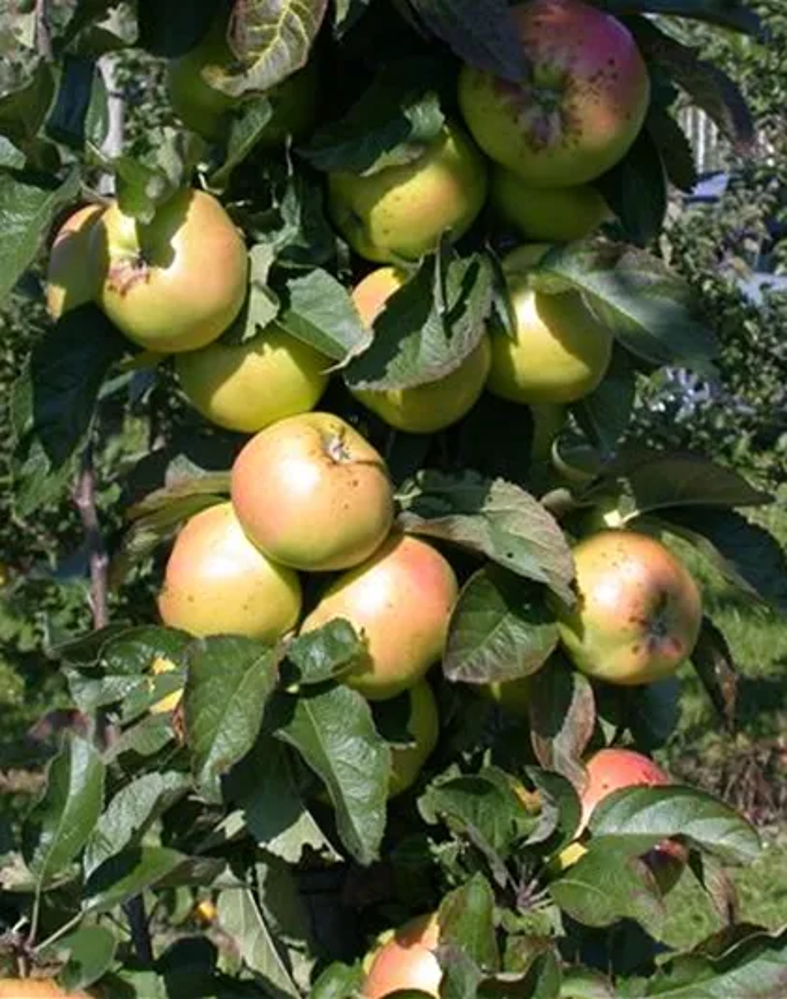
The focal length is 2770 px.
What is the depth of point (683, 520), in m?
1.330
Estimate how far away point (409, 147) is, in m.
1.218
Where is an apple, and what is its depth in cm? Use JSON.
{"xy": [171, 272], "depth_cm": 118.9}
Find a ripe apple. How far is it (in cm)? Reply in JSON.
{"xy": [424, 396], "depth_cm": 123.4}
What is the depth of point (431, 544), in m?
1.279
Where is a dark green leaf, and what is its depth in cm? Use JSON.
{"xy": [343, 761], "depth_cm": 117.4}
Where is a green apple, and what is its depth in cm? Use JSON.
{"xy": [411, 201], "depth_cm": 122.2}
